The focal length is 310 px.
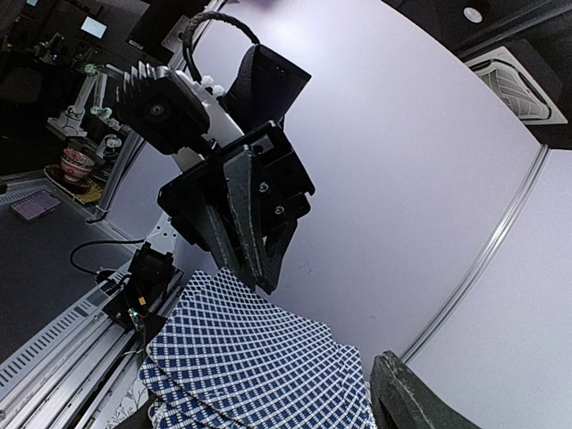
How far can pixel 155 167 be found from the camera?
75.5cm

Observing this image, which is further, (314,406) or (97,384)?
(97,384)

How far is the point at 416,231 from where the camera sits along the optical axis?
0.787m

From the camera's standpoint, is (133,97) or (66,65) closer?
(133,97)

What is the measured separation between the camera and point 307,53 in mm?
695

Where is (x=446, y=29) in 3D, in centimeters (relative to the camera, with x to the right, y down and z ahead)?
(144.6, -166.5, 216.7)

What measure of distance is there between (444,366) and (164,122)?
2.944 ft

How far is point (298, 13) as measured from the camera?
67.2 centimetres

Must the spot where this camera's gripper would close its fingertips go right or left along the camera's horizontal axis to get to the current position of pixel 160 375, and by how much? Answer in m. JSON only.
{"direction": "left", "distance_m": 0.033}

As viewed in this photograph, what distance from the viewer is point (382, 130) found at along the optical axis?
0.733 meters

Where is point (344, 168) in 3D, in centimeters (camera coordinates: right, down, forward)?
(14.4, -11.2, 75.5)

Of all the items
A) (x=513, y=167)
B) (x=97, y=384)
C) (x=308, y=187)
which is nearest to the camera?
(x=308, y=187)

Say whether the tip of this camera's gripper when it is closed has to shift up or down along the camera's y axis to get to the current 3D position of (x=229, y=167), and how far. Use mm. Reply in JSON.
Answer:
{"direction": "up", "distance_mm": 79}

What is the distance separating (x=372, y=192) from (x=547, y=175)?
584mm

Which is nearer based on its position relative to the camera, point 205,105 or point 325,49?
point 205,105

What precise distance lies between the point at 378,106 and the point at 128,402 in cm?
82.2

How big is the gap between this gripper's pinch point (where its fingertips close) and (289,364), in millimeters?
3

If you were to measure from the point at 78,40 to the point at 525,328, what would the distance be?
508.1 centimetres

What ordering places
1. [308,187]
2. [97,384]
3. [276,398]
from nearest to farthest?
[276,398], [308,187], [97,384]

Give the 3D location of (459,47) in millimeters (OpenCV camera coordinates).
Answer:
(1596, -1529, 2225)

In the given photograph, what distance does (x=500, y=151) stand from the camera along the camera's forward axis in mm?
735

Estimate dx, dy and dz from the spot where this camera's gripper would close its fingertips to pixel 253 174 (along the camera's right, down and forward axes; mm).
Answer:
(-21, -74, 81)

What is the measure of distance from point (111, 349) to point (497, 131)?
1077mm

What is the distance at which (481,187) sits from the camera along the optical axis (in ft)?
2.487

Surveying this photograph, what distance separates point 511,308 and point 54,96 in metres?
4.704

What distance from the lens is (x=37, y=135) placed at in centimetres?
234.3

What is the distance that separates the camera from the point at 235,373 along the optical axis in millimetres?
81
